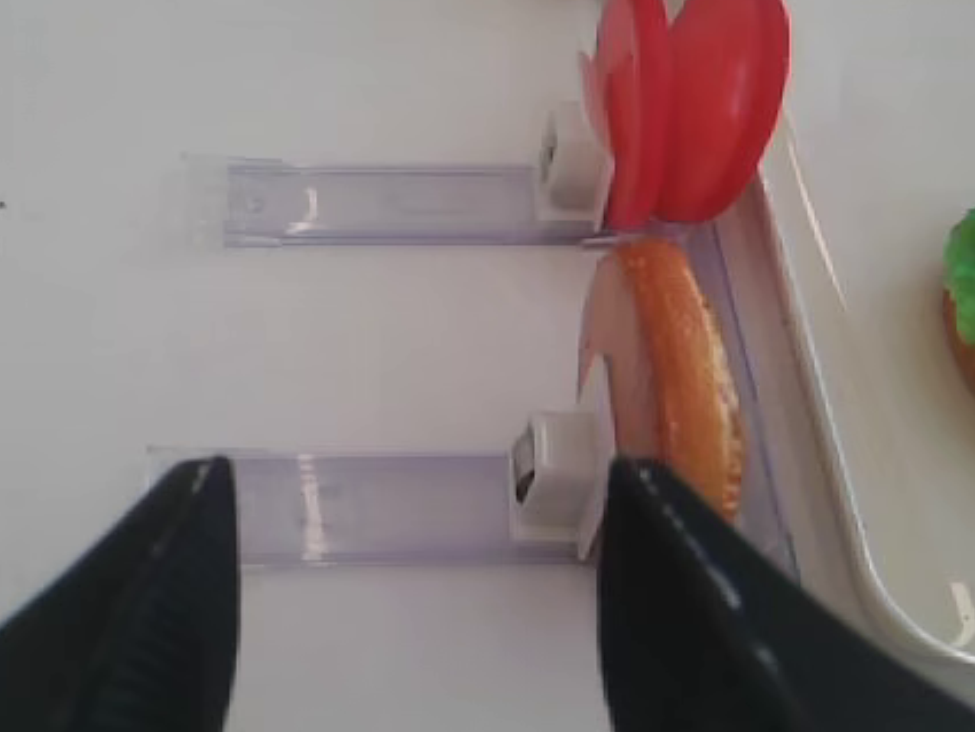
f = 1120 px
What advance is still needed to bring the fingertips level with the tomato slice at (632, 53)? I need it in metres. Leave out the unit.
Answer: 0.234
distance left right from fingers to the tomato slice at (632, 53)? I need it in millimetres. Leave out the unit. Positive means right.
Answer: 67
